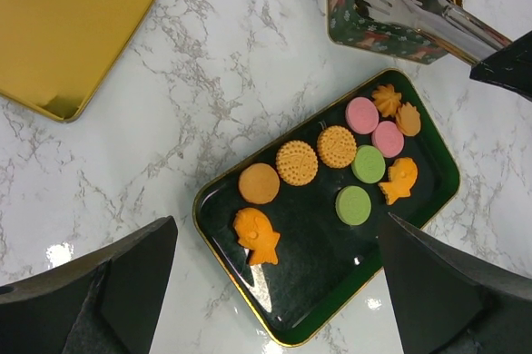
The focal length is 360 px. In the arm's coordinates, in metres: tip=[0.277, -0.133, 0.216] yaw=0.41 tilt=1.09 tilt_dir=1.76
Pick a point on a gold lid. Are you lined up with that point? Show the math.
Gold lid: pixel (56, 24)
Going straight down, the gripper lands at: (200, 234)
Offset right in the image ~ -0.129 m
Offset up in the image ~ 0.182 m
Image right, in the arm's axes = (cos(yaw), sin(yaw)) = (cos(0.41), sin(0.41)) = (0.917, 0.399)
Image up, in the arm's axes = (-sin(yaw), cos(yaw)) = (-0.399, 0.917)
Move = offset right * image right + offset up * image up = -0.129 * (0.917, 0.399) + 0.182 * (-0.399, 0.917) = (-0.191, 0.115) m
New position = tip + move = (0.277, -0.133) + (-0.191, 0.115) = (0.086, -0.018) m
Length of the move = sqrt((-0.191)**2 + 0.115**2) = 0.223 m
Lined up (within 0.02 m)? 0.223 >= 0.02, so no
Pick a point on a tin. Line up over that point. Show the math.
Tin: pixel (365, 38)
Going straight down, the gripper lands at: (200, 234)
Offset right in the image ~ 0.184 m
Offset up in the image ~ 0.228 m
Image right, in the arm's axes = (cos(yaw), sin(yaw)) = (cos(0.41), sin(0.41)) = (0.917, 0.399)
Image up, in the arm's axes = (-sin(yaw), cos(yaw)) = (-0.399, 0.917)
Move = offset right * image right + offset up * image up = 0.184 * (0.917, 0.399) + 0.228 * (-0.399, 0.917) = (0.078, 0.282) m
New position = tip + move = (0.277, -0.133) + (0.078, 0.282) = (0.355, 0.149) m
Length of the move = sqrt(0.078**2 + 0.282**2) = 0.293 m
Already lined up (within 0.02 m)? 0.293 >= 0.02, so no
